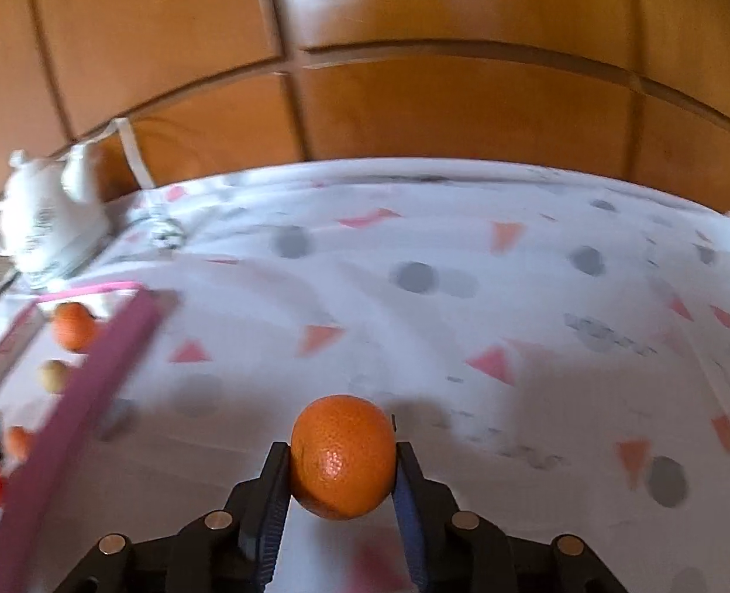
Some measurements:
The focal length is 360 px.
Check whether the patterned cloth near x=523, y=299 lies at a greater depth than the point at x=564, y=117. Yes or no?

No

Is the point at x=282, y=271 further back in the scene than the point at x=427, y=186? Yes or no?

No

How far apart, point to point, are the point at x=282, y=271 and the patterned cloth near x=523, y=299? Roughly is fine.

0.17 m

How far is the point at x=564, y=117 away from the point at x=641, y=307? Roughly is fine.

0.23 m

